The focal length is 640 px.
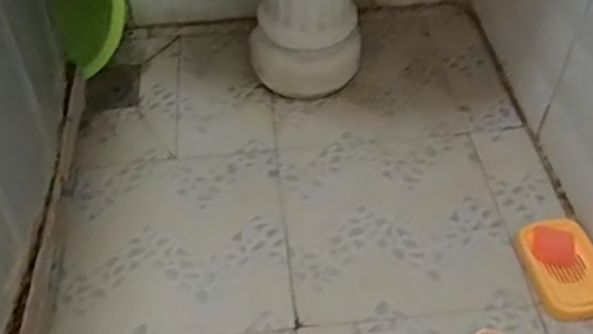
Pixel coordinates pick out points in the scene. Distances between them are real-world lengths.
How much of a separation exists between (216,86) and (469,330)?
1.803ft

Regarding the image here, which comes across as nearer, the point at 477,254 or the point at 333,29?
the point at 477,254

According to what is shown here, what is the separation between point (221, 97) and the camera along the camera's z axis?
3.384 ft

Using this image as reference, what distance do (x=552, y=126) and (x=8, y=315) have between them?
72.8 centimetres

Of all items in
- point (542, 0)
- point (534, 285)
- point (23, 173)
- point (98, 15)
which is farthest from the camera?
point (98, 15)

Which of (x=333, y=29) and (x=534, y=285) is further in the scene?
(x=333, y=29)

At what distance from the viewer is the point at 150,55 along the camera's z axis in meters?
1.12

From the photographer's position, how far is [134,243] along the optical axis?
0.86 metres

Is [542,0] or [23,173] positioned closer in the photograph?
[23,173]

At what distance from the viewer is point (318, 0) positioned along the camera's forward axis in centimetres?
92.4

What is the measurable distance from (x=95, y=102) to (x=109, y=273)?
0.32 m

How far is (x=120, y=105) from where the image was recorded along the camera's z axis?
41.11 inches

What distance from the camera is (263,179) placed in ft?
3.07

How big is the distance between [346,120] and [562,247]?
14.53 inches

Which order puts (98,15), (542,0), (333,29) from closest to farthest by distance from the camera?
(542,0) < (333,29) < (98,15)

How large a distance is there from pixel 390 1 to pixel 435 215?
17.80 inches

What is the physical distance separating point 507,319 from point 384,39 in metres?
0.54

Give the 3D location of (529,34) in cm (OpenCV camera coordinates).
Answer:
(34.5, -19.6, 93.7)

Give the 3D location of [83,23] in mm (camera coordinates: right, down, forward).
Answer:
(-366, -247, 1094)

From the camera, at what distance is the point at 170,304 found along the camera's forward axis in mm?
797

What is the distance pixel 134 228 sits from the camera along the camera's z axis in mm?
883

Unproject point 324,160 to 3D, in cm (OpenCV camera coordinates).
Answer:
(4.2, -1.0, 95.3)

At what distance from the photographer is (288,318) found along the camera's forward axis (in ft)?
2.57
